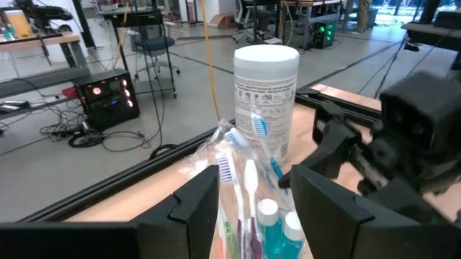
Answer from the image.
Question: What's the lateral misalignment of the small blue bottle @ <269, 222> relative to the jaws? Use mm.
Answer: Right 30 millimetres

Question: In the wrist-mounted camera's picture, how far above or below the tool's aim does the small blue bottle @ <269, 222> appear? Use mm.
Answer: Down 123 millimetres

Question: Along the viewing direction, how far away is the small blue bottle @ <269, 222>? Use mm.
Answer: 252 millimetres

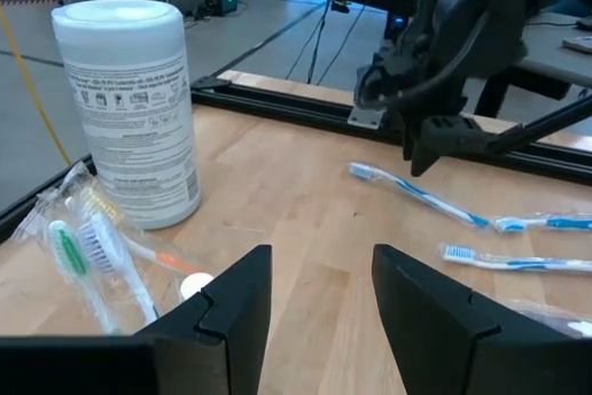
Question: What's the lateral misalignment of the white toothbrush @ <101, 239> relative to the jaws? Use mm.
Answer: Left 96 millimetres

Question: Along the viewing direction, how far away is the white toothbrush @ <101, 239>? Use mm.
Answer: 171 millimetres

